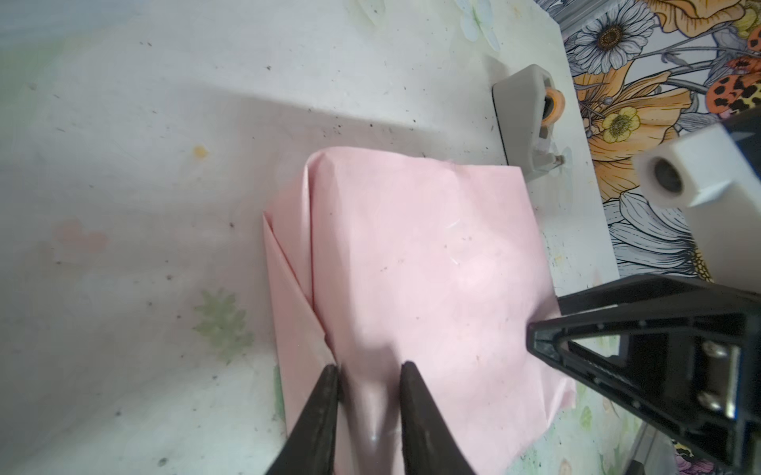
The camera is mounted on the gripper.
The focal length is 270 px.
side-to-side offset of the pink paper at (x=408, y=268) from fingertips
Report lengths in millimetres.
The lateral offset of the pink paper at (x=408, y=268) from the gripper fingertips is 16 mm to the right.
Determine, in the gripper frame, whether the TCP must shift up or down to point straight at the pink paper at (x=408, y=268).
For pointing at the pink paper at (x=408, y=268), the required vertical shift in the end effector's frame is up.
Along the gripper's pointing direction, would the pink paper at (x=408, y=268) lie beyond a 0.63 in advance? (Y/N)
Y.
